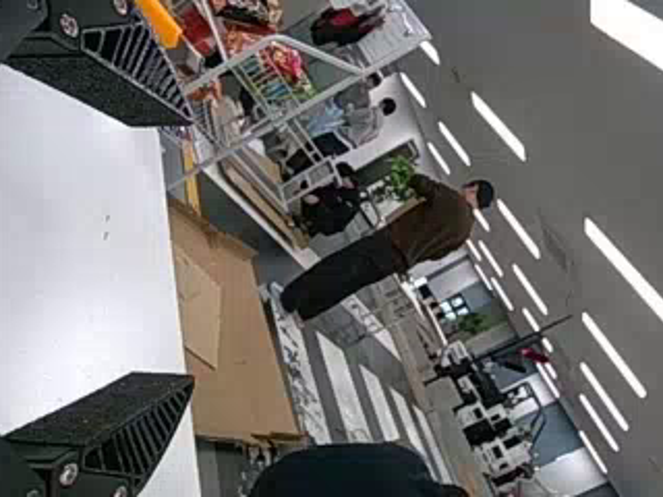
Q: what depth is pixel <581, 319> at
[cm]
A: 640.3 centimetres
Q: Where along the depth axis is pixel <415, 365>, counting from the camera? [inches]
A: 274.3 inches
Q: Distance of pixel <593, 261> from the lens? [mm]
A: 4817 millimetres
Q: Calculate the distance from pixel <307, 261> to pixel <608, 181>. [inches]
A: 113.4 inches
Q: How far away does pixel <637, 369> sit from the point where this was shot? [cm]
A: 517.4 centimetres
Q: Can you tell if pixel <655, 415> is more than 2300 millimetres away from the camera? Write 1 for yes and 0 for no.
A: 1
